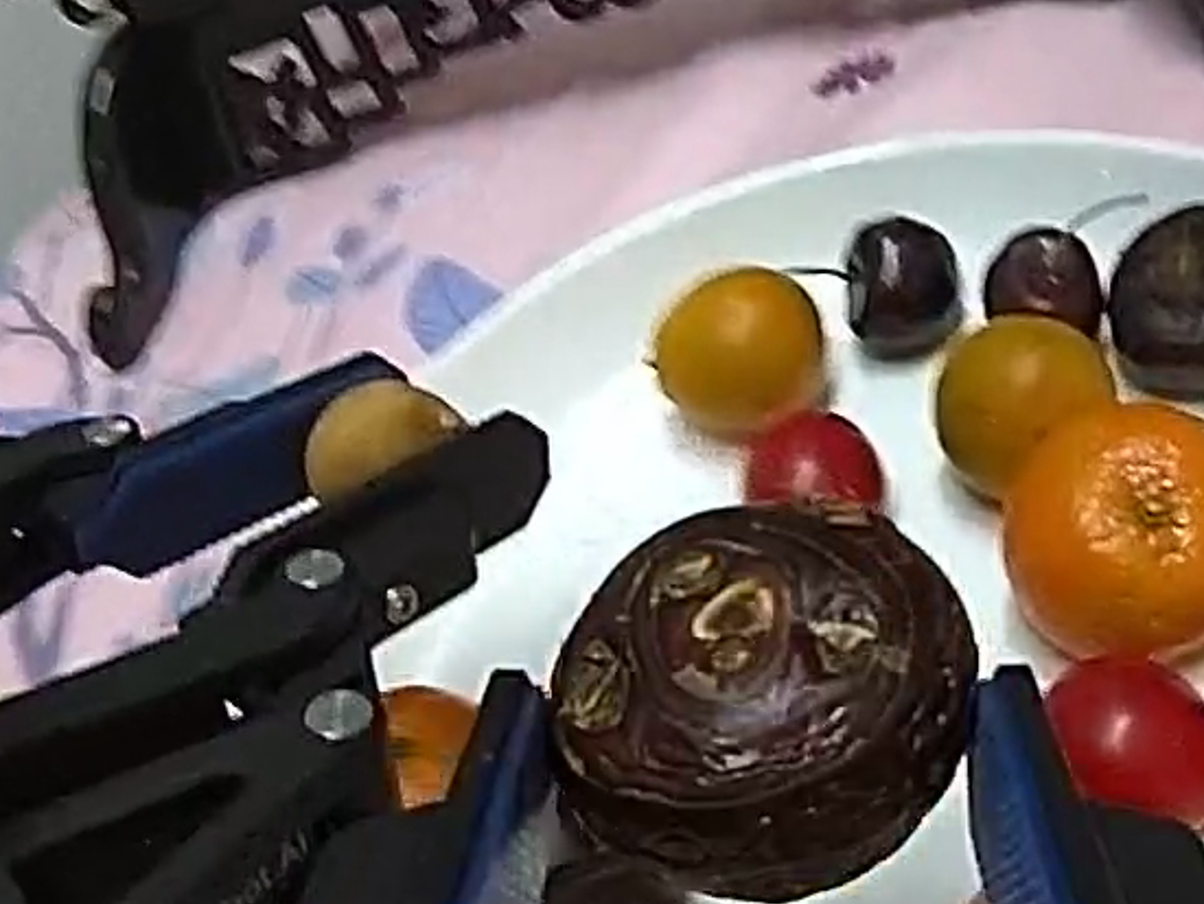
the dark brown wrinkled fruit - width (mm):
37
